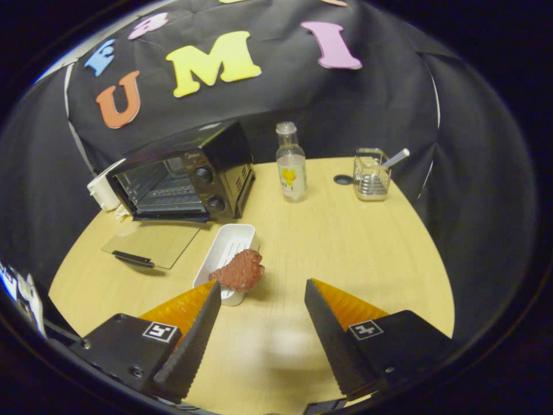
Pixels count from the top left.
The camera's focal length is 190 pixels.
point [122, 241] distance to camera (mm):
383
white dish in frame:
Y
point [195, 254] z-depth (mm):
328
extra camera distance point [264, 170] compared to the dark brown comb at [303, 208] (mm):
Can't see any dark brown comb
